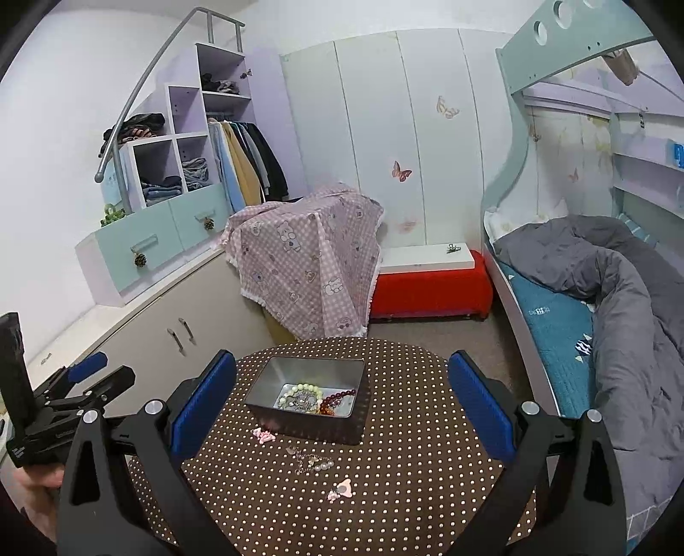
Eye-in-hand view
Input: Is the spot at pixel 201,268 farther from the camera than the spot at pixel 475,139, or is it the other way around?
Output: Between the spot at pixel 475,139 and the spot at pixel 201,268, the one that lies farther from the camera is the spot at pixel 475,139.
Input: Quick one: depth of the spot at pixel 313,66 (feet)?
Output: The photo places the spot at pixel 313,66 at a depth of 4.2 ft.
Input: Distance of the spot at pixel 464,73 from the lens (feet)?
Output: Relative to the camera, the spot at pixel 464,73 sits at a depth of 3.5 ft.
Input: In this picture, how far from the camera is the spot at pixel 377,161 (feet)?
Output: In camera coordinates, the spot at pixel 377,161 has a depth of 4.9 ft.
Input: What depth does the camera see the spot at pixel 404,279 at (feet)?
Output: Relative to the camera, the spot at pixel 404,279 sits at a depth of 4.7 ft.
